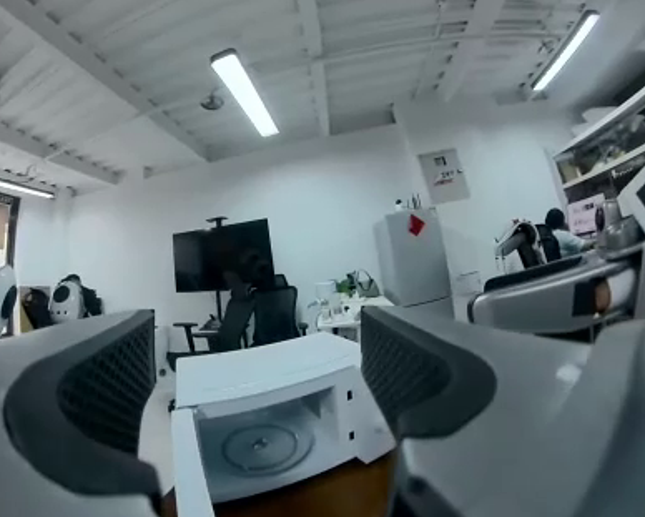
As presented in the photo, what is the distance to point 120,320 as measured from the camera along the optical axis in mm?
65

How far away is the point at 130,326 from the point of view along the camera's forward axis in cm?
6.5

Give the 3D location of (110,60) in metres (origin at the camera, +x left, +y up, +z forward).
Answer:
(1.706, 1.572, 1.141)

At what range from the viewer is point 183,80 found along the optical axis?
64.99 inches

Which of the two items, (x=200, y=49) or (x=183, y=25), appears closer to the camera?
(x=183, y=25)

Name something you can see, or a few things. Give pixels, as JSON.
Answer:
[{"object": "microwave", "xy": [280, 414]}]

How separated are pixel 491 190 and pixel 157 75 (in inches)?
150.67

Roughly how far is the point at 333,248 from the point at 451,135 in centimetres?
202.2

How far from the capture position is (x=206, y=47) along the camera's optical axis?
4.561ft

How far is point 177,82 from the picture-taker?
5.379ft

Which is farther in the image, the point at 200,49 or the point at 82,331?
the point at 200,49

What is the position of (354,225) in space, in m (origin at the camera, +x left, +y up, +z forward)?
(-0.391, 0.385, 3.035)

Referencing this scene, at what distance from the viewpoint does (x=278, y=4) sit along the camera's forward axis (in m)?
1.208

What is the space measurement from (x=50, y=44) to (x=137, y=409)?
242.3 cm

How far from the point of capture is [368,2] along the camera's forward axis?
1.366 metres

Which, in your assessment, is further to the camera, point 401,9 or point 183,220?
point 183,220

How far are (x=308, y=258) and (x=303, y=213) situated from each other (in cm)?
54.6

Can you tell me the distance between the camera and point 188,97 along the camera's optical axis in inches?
72.78
